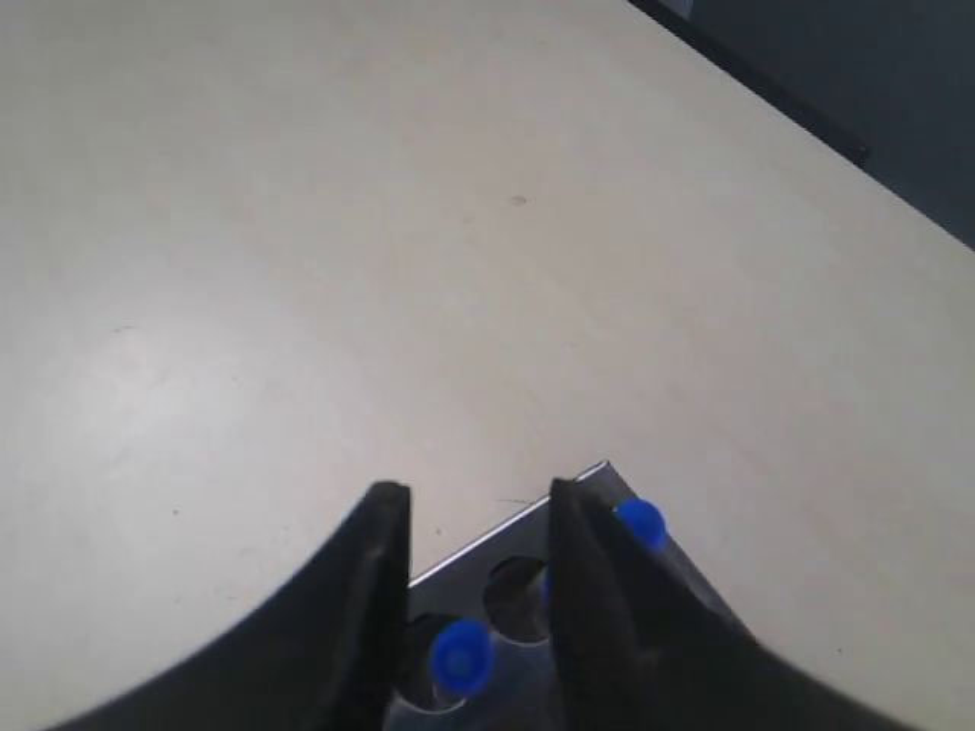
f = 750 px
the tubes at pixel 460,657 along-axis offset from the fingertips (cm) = 1.3
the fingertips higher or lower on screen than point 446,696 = higher
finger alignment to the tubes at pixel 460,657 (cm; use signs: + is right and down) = -0.4, +3.7
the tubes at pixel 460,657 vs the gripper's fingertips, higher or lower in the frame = lower
